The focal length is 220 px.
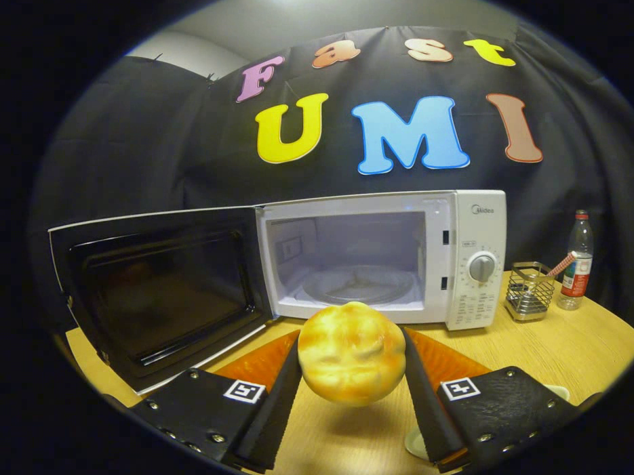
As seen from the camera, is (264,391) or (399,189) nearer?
(264,391)

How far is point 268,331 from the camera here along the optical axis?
1.144ft

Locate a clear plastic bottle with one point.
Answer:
(577, 263)

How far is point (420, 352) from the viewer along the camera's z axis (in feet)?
0.310

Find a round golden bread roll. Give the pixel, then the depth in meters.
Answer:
(351, 353), 0.096 meters

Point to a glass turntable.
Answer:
(358, 284)

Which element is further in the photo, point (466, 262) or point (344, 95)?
point (344, 95)

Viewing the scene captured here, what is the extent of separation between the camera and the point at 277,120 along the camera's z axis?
74.0 cm

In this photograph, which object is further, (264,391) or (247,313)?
(247,313)

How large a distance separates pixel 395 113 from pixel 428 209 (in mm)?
520

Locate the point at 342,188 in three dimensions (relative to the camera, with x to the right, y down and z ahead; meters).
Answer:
(0.073, -0.172, 0.663)

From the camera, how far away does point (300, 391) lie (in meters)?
0.201

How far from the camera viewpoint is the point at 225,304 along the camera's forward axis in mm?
301

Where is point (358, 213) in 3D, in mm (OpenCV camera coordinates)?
(53, -37, 283)

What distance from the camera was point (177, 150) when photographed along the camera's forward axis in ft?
2.856

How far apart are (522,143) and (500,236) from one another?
0.515 meters

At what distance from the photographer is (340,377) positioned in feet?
0.290

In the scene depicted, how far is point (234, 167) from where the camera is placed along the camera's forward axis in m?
0.829

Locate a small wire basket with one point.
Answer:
(529, 293)

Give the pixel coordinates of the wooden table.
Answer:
(544, 352)

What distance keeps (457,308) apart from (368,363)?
241 millimetres

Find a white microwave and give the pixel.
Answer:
(481, 230)

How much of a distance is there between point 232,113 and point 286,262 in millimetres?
913
